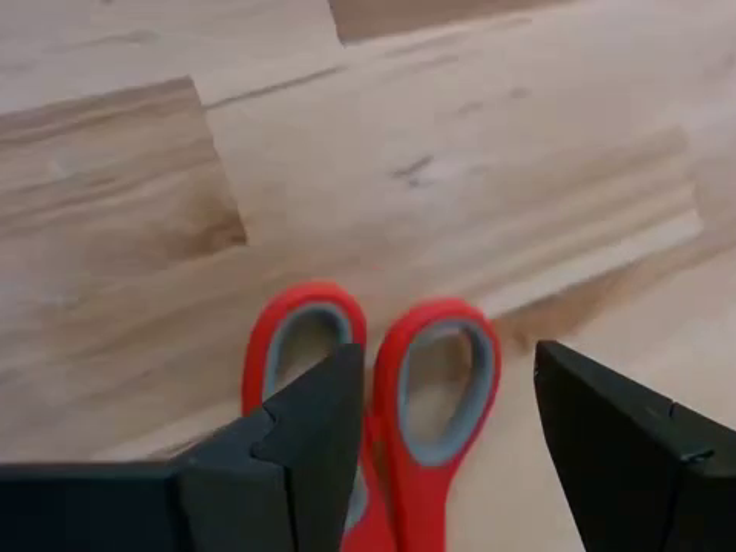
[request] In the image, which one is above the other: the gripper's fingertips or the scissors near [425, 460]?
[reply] The gripper's fingertips
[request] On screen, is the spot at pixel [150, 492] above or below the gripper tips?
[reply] Below
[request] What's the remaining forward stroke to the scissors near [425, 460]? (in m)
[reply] Approximately 0.020 metres
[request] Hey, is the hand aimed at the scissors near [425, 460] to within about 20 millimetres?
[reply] No
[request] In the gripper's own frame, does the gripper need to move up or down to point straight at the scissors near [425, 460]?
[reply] Down
